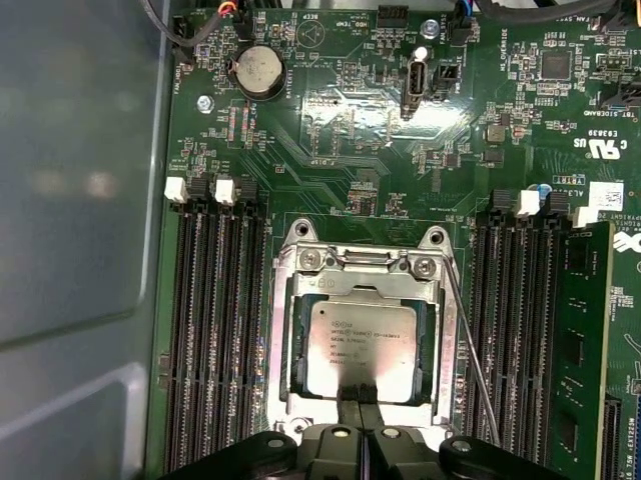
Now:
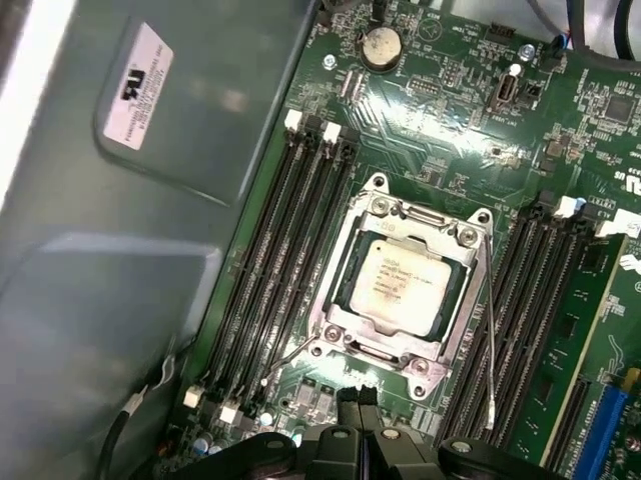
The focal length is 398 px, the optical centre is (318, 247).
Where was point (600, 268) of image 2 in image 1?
[591, 269]
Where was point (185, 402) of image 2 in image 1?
out of view
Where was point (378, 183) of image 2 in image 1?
[302, 231]
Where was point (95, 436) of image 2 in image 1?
out of view
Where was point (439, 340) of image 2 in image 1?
[427, 400]
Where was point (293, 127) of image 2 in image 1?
[178, 197]
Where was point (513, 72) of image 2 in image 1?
[419, 57]
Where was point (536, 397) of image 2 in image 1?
[561, 441]
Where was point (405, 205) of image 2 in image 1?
[339, 250]
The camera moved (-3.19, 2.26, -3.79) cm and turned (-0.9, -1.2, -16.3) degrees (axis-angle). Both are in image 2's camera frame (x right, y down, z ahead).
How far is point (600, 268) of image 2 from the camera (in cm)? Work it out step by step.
Same point in image 1: (591, 269)
Lens distortion: small
Without the rotation = (591, 269) rotated by (0.9, 1.2, 16.3) degrees = (586, 341)
Shift in y = 341 - 268 = 73 px
Pixels from centre = 341 - 247 = 94 px
Depth = (focal length * move down - pixels from centre * move ahead) / shift = (398 * 2.26 - 94 * (-3.79)) / 73 = (899.48 - (-356.26)) / 73 = 1255.74 / 73 = 17.2 cm
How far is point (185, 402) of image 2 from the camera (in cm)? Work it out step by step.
Same point in image 1: out of view, so can't triangulate
Estimated depth ~ 19.5 cm
